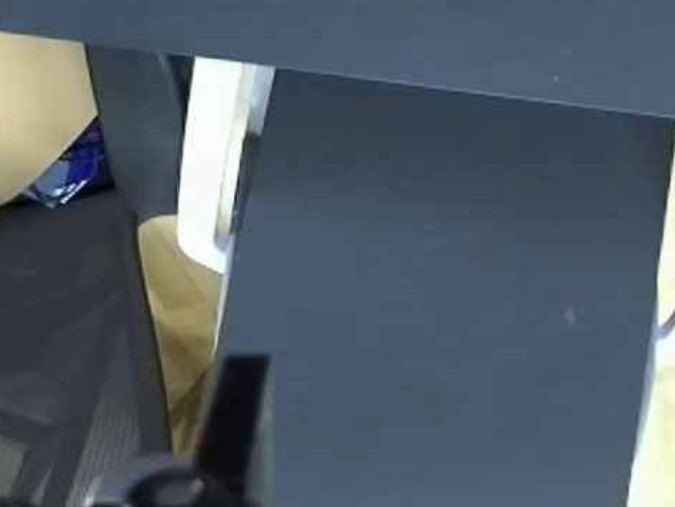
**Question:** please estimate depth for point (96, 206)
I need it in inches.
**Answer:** Roughly 50.2 inches

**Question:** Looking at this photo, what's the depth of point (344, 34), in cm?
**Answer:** Roughly 81.2 centimetres

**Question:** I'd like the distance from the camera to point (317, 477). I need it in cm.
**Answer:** Roughly 101.5 centimetres

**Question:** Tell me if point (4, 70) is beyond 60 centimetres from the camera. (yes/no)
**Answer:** Yes

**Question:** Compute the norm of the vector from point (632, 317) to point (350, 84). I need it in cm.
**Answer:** Roughly 38.3 centimetres

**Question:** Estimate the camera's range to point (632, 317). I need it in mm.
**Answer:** Roughly 1071 millimetres

